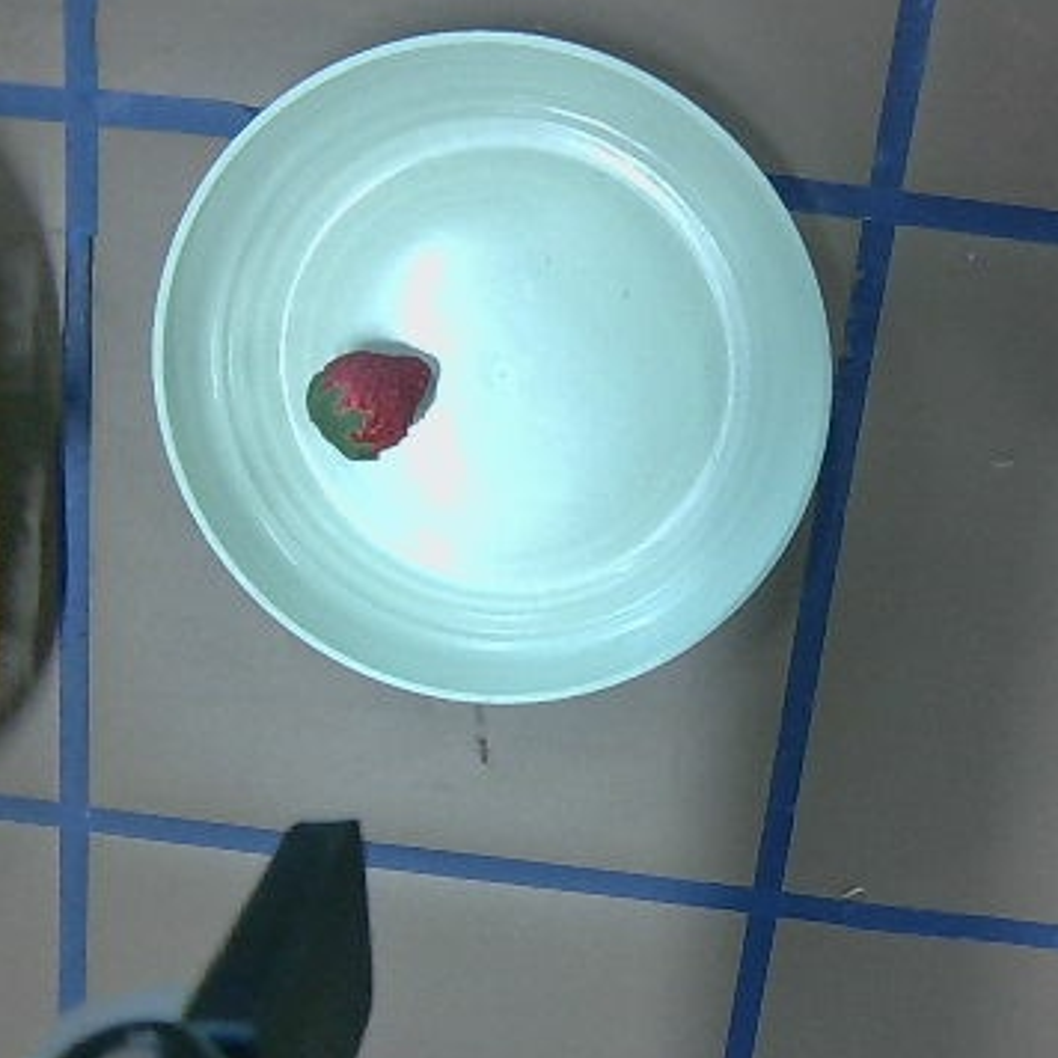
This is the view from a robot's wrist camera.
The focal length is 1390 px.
**Question:** Planning a pinch grasp on the pale mint-green plate: how wide is it in centimetres? Roughly is fine.
**Answer:** About 19 cm

**Question:** Find the distance between the pale mint-green plate and the camera. [centimetres] Roughly is fine.
**Answer:** About 41 cm

